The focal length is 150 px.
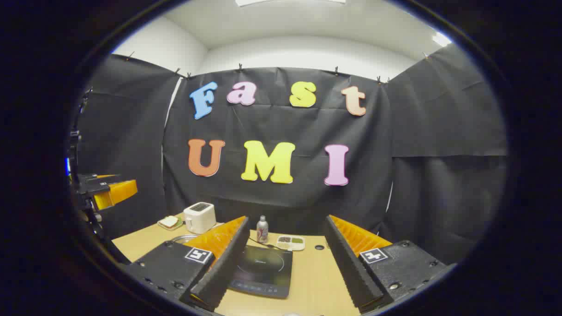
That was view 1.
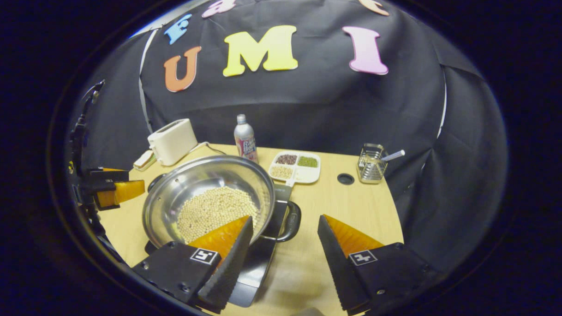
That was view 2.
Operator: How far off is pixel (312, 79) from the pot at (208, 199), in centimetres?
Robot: 56.1 cm
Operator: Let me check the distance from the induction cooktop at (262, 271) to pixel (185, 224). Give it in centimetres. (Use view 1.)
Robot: 60.9 cm
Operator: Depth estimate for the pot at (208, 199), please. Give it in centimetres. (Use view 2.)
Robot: 27.7 cm
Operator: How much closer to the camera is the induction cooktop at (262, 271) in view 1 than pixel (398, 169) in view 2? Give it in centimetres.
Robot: 17.6 cm
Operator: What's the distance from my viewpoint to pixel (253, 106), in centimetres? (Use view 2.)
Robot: 60.6 cm
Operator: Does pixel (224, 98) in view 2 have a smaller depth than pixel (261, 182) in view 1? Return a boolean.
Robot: True
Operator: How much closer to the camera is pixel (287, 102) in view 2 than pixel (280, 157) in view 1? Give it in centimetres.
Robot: 38.9 cm
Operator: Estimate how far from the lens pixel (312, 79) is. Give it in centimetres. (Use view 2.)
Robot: 48.5 cm
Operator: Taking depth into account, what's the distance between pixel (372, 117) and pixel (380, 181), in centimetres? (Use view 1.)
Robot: 52.7 cm
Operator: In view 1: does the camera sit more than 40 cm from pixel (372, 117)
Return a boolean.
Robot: True
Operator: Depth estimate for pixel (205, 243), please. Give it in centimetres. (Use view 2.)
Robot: 8.3 cm
